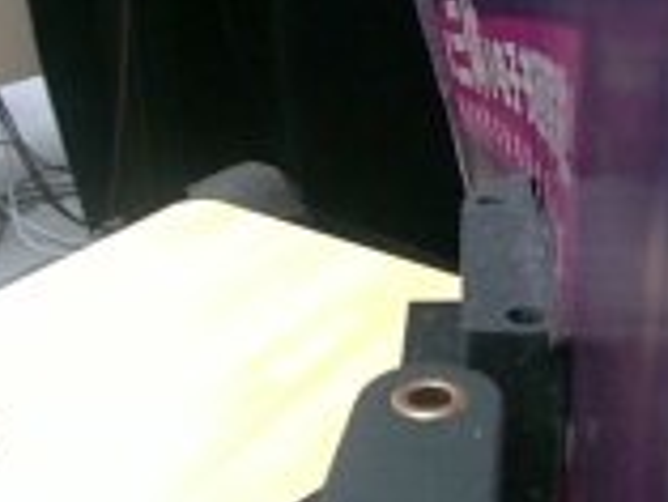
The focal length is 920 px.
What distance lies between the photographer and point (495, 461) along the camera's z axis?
6.8cm

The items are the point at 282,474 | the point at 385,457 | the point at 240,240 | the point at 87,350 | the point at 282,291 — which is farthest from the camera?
the point at 240,240

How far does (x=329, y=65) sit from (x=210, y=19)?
21.0 centimetres

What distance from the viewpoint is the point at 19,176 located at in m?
2.00

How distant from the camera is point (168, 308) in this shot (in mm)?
524

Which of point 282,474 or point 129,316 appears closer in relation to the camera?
point 282,474

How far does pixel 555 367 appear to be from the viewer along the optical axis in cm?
8.9

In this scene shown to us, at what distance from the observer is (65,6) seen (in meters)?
1.42

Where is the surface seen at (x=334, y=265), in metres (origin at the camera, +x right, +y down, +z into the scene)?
(0.002, 0.008, 0.564)

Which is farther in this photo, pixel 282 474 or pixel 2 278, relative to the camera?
pixel 2 278

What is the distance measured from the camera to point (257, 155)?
1.77m

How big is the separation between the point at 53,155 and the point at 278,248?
1480 mm

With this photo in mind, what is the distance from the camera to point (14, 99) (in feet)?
6.23

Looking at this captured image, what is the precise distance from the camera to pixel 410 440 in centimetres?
7.1

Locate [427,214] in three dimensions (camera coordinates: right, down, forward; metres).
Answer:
(0.165, -0.063, 1.587)

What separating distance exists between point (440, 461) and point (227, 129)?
164.5 cm

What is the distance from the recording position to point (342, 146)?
64.67 inches

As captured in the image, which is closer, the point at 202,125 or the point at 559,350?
the point at 559,350

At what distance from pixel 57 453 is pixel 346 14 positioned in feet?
3.94

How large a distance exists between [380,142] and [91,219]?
49.6 centimetres

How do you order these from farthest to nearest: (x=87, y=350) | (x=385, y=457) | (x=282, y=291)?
(x=282, y=291), (x=87, y=350), (x=385, y=457)

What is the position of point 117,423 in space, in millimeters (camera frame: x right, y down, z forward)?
(-96, 77, 441)
